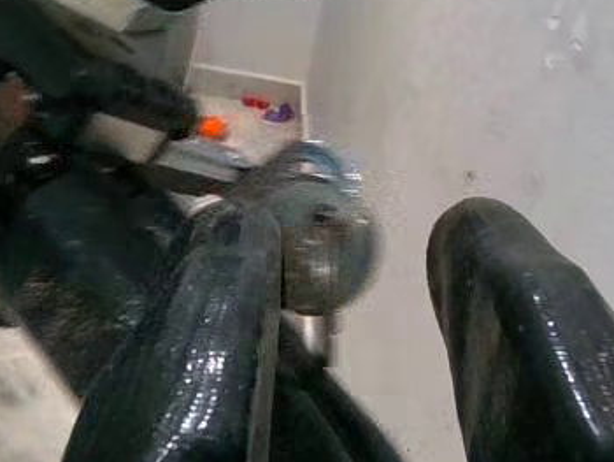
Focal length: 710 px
depth to point (525,113) = 0.486 m
depth to point (530,158) = 0.467 m
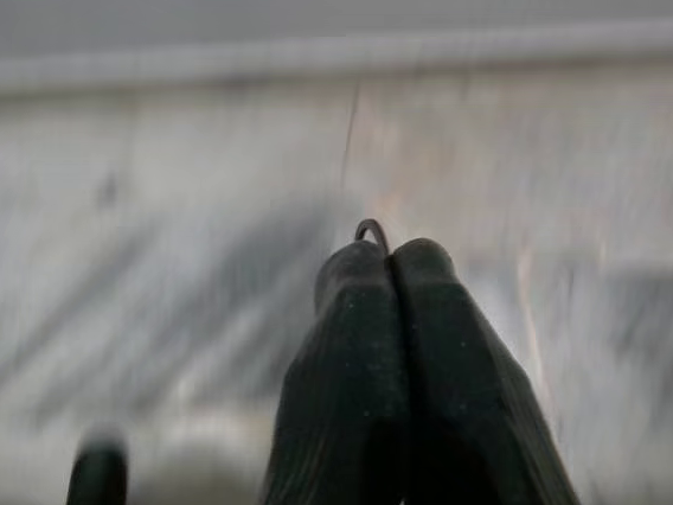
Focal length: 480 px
depth to point (600,218) = 0.667 m
depth to point (210,403) = 0.649 m
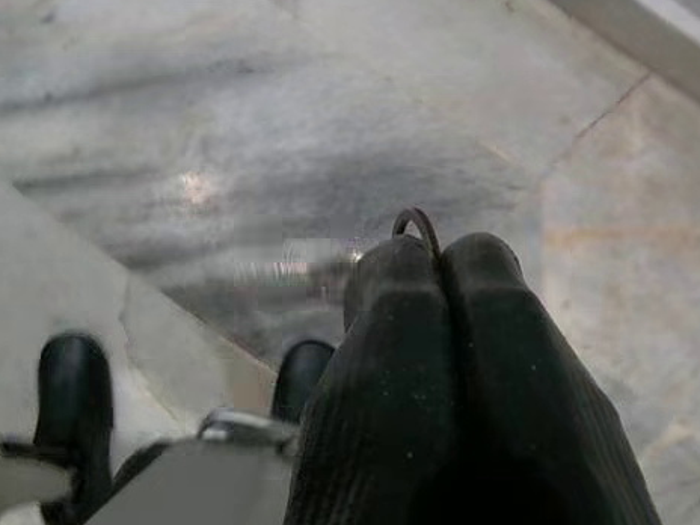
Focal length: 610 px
depth to point (359,124) = 0.632 m
depth to point (660,469) = 0.592 m
